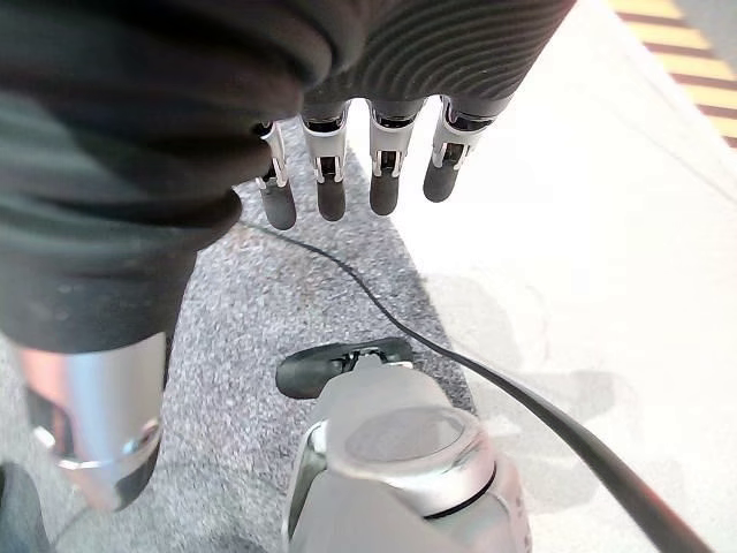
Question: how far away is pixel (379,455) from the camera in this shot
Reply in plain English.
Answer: Somewhere near 18.3 cm.

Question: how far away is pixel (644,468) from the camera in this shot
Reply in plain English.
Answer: Somewhere near 54.7 cm.

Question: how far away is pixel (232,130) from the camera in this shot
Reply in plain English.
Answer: Somewhere near 5.6 cm.

